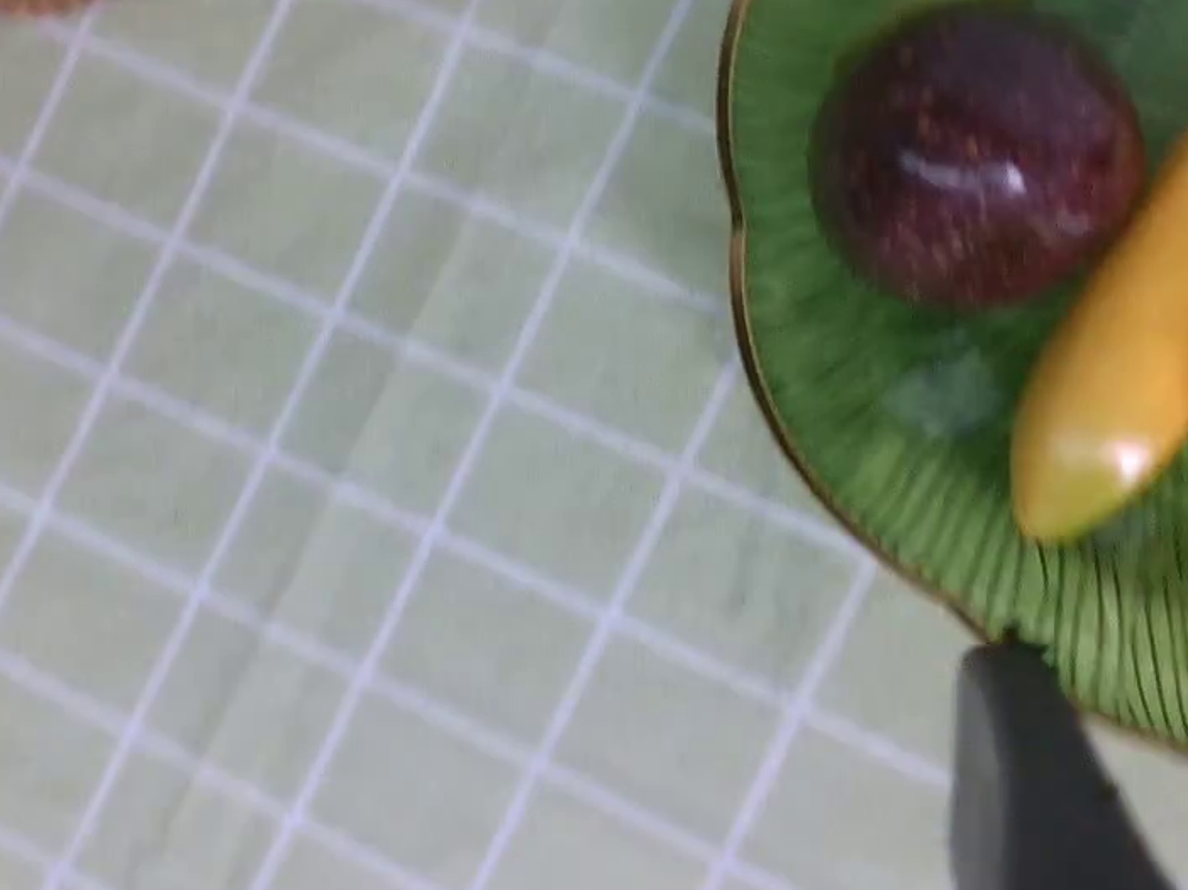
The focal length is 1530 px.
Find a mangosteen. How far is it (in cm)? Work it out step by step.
Location: (978, 161)
Edge pixels: (824, 229), (1120, 82)
Span in pixels = sqrt((1120 - 824)^2 + (229 - 82)^2) = 330 px
Physical span: about 6.0 cm
Depth = focal length * physical span / span in pixels = 1530 * 6.0 / 330 = 27.8 cm
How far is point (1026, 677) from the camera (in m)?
0.10
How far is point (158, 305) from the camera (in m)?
0.39
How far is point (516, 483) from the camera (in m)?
0.36
